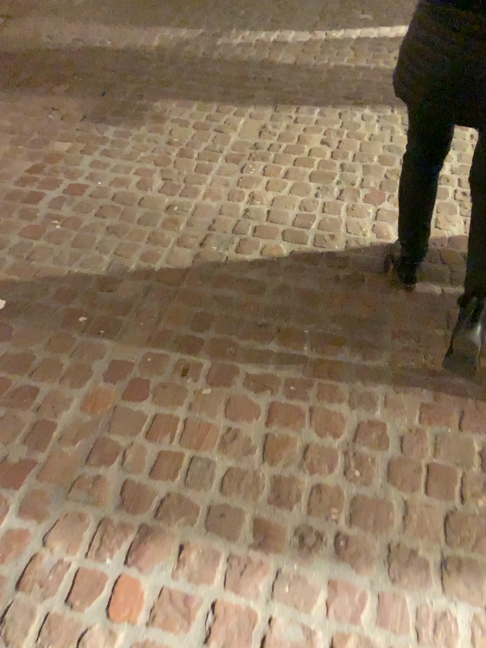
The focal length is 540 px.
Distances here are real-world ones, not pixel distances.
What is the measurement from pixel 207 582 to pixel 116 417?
52cm

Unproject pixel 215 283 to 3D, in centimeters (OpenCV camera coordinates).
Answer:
(-10, -12, 191)

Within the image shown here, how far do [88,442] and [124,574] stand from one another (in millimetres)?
373

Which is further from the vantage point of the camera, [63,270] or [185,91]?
[185,91]

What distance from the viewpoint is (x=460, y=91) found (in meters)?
1.22

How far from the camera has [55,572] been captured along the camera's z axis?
1.20 m

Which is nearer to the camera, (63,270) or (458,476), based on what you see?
(458,476)

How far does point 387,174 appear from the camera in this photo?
2.46 metres

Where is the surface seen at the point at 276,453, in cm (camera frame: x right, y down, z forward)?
(9, 36, 141)

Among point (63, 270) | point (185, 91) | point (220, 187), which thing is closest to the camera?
point (63, 270)

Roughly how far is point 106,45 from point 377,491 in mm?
3463

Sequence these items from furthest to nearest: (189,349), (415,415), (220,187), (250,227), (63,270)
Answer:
(220,187) → (250,227) → (63,270) → (189,349) → (415,415)

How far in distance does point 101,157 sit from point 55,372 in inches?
52.4

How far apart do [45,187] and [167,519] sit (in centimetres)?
165

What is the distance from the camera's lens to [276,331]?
5.68ft

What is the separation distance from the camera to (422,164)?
155 centimetres

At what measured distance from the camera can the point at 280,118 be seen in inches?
113

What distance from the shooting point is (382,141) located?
2.66m

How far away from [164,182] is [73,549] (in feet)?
5.36

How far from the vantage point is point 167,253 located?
2039mm

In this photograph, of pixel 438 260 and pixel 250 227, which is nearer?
pixel 438 260

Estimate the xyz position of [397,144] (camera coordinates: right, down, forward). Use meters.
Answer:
(0.76, -0.85, 2.63)

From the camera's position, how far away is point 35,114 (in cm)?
290
